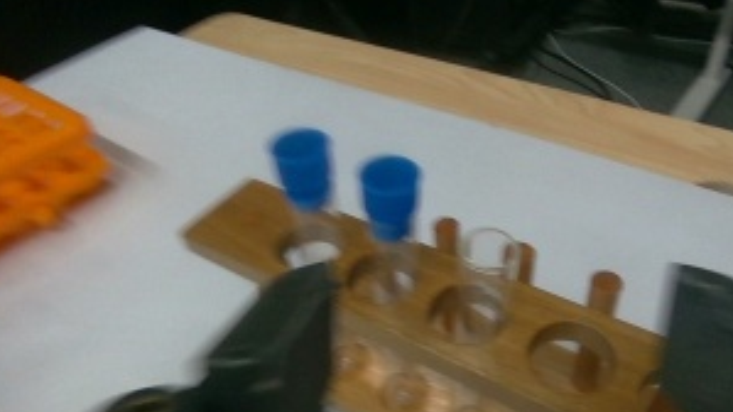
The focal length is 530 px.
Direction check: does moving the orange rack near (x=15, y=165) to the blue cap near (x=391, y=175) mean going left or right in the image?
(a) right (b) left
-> a
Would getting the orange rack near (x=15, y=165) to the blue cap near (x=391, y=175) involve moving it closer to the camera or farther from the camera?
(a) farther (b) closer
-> b
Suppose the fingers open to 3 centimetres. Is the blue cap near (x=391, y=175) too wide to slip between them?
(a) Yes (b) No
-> b
